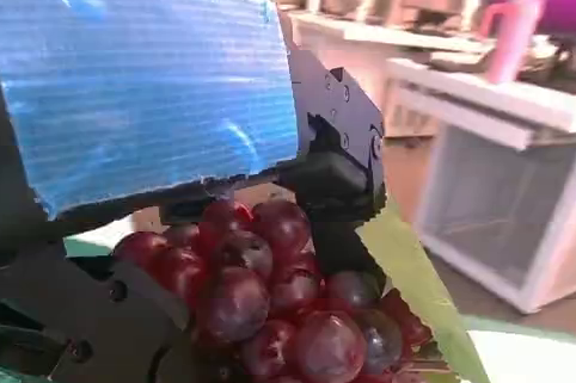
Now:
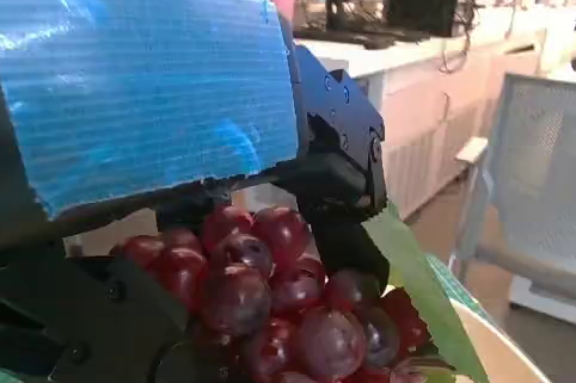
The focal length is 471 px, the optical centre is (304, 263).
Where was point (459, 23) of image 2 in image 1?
out of view
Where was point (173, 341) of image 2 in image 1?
on the gripper
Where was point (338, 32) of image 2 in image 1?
[561, 81]
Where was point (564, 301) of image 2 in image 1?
out of view
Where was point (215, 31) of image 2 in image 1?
moved
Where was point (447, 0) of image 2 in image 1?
out of view
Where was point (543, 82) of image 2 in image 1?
out of view
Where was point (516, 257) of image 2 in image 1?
out of view
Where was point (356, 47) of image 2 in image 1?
out of view
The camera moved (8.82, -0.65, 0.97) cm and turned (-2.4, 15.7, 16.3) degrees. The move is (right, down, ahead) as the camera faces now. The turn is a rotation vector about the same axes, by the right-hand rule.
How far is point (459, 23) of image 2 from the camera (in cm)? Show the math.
In image 1: out of view, so can't triangulate
Depth by eye: about 186.5 cm
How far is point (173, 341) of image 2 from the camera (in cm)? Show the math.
In image 1: it moves with the camera, so can't triangulate
Depth by eye: about 8.9 cm
